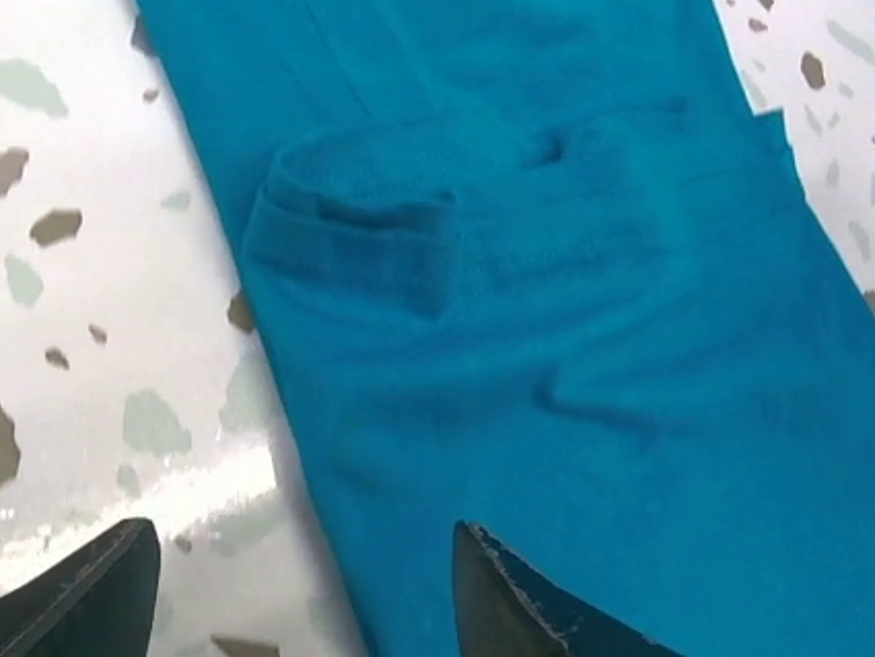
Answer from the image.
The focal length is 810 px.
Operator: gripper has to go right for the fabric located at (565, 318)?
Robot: yep
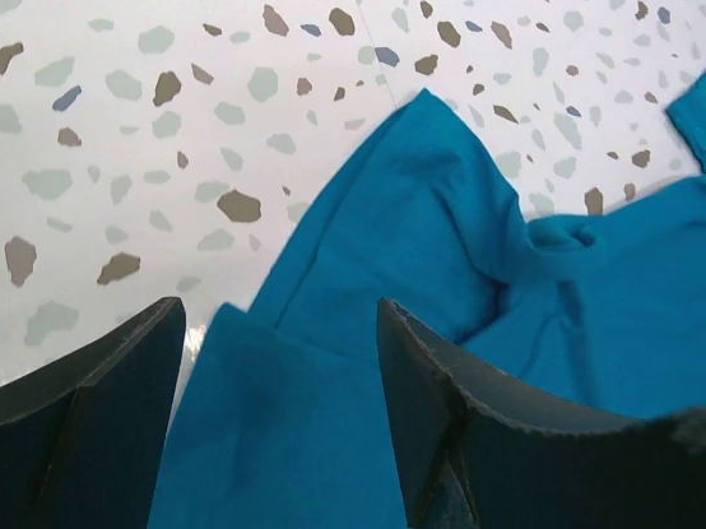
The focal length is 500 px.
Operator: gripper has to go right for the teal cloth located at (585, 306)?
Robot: yep
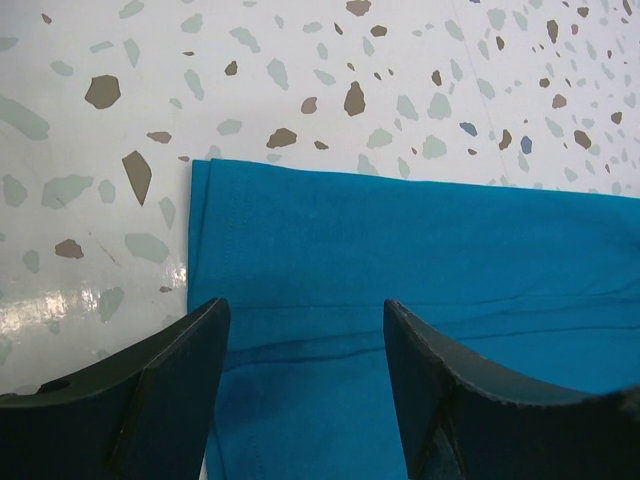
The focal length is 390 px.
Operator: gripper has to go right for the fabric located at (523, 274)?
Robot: yep
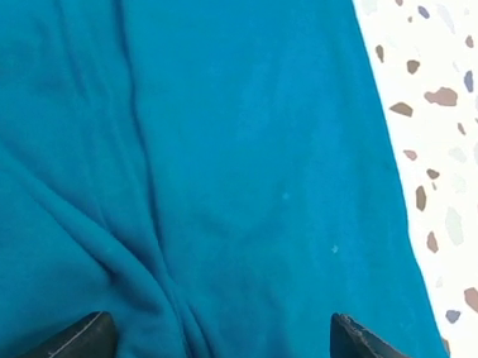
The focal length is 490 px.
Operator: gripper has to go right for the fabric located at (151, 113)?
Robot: nope
